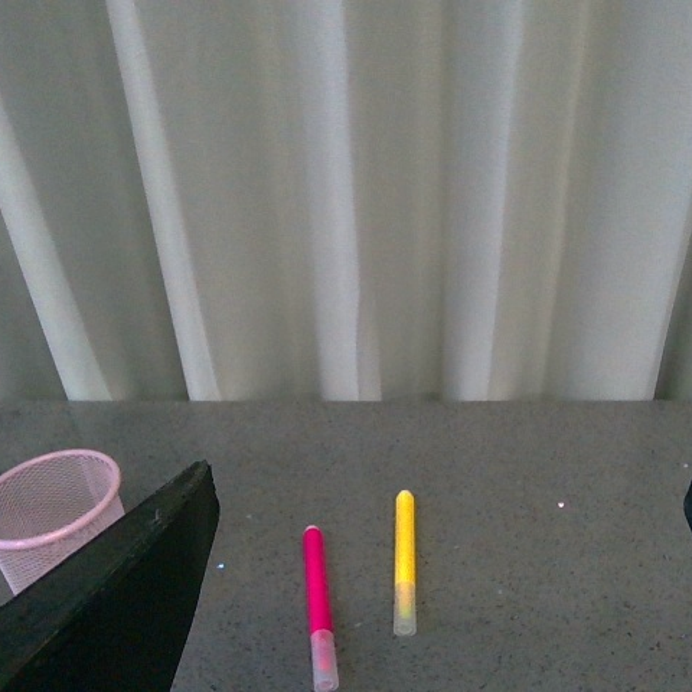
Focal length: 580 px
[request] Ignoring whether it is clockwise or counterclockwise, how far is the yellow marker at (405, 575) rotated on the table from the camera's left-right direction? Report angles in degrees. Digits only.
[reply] 84
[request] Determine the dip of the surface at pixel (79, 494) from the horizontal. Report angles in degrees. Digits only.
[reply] 72
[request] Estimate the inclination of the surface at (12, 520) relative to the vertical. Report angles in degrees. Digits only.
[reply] 18
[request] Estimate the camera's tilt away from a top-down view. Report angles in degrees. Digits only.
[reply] 63
